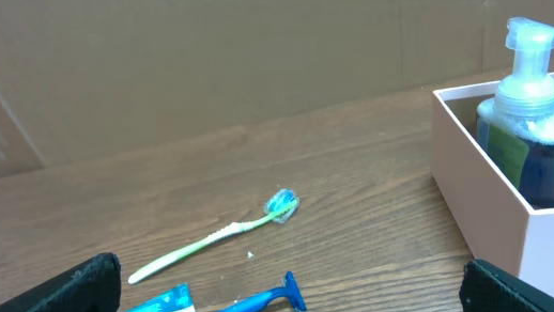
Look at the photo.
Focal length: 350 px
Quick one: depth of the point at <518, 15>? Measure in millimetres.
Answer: roughly 555 mm
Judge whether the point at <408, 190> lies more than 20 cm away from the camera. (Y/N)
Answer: Y
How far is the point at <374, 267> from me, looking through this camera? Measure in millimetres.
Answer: roughly 298 mm
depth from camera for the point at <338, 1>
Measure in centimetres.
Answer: roughly 53.1 cm
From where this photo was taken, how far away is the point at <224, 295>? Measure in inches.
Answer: roughly 12.2 in
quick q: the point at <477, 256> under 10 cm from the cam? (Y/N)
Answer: N
